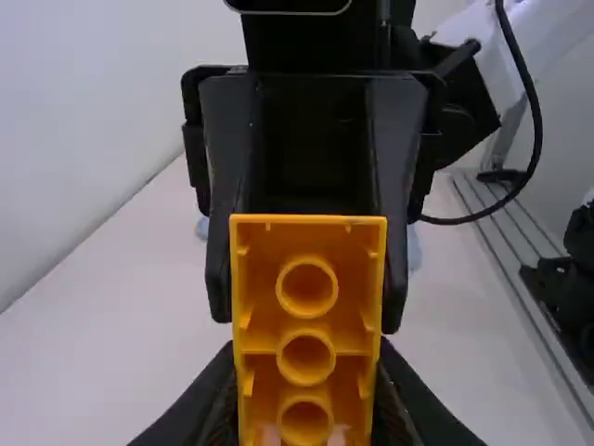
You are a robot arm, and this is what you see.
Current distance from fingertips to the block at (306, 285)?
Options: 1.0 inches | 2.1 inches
1.0 inches

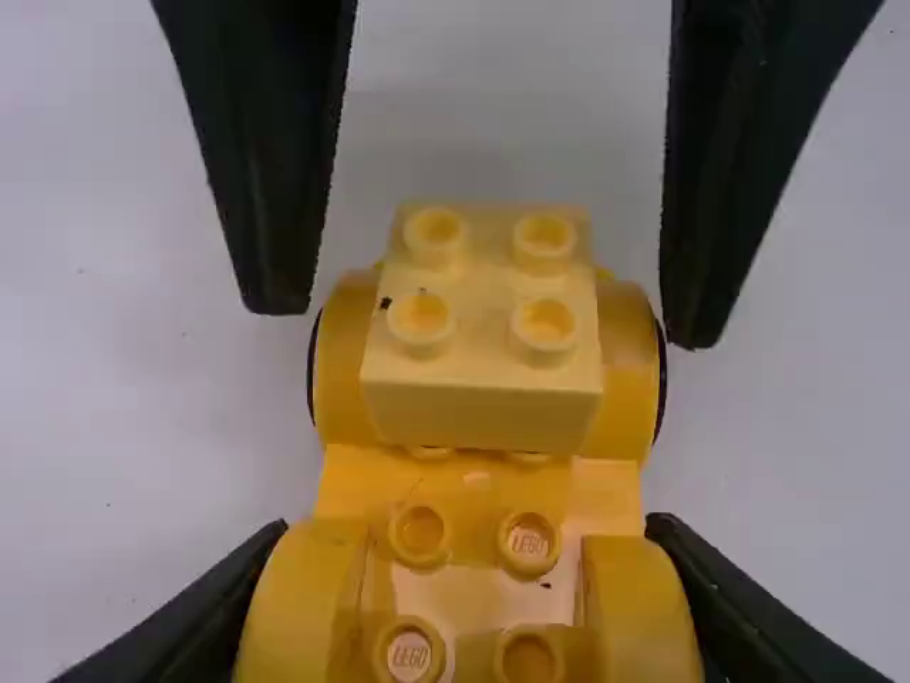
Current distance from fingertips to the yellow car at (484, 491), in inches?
0.6 inches

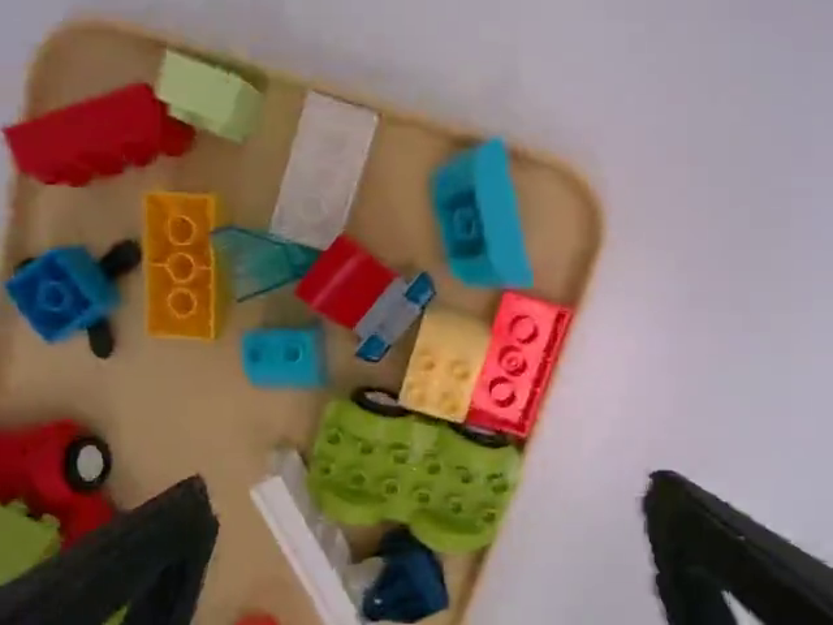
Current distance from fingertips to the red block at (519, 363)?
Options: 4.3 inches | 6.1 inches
6.1 inches

